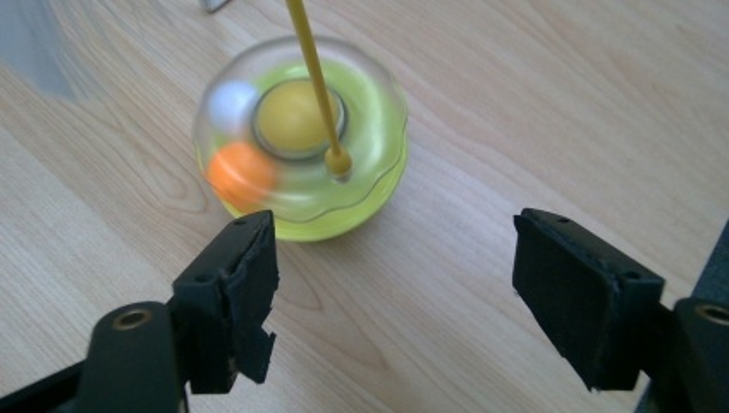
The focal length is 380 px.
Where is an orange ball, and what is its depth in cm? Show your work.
Pixel: (241, 169)
Edge pixels: (214, 157), (267, 192)
Apparent size = √((267 − 214)² + (192 − 157)²) = 64 px
Actual size ≈ 2.5 cm
Distance from the camera = focal length × actual size / apparent size = 380 × 2.5 / 64 = 14.8 cm
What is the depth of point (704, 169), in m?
0.216
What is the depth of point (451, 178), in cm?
20.3
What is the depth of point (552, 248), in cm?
8.3
